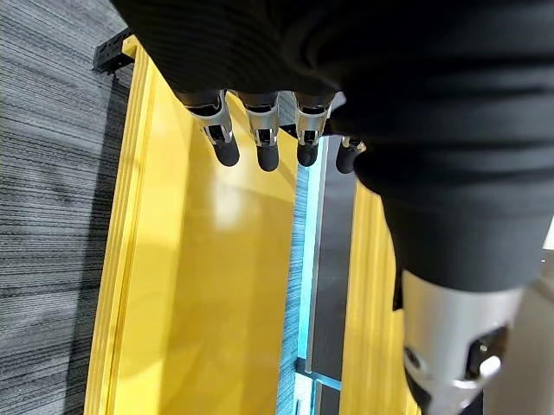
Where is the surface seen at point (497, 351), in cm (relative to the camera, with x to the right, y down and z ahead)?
(5.0, 3.0, 6.3)

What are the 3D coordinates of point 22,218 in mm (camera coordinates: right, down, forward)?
(-365, -7, 380)

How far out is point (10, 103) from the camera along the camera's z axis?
0.373m

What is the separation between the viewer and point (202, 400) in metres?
0.446

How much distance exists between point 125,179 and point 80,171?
15.2 cm

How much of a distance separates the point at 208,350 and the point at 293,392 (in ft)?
2.079

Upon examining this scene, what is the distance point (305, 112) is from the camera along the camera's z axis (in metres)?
0.153

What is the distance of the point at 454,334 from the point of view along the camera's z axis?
6.3 centimetres

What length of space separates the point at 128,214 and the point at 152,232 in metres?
0.039

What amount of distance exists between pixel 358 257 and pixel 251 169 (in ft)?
1.308

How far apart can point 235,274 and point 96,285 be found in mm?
229

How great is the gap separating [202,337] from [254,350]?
0.533 feet

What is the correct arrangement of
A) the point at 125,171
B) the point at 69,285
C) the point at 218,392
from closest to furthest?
the point at 125,171 → the point at 69,285 → the point at 218,392

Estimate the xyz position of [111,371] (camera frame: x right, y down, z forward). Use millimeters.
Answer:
(-211, 182, 333)

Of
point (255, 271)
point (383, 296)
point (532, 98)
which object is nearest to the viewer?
point (532, 98)

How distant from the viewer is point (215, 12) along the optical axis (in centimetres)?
6.7

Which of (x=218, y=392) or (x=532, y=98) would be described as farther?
(x=218, y=392)

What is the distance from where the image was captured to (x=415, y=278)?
0.209 ft

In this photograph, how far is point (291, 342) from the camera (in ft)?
3.059

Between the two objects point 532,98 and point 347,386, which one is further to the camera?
point 347,386

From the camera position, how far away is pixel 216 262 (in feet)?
1.565

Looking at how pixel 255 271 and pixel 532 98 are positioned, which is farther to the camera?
pixel 255 271

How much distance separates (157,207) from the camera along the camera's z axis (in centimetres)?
38.1
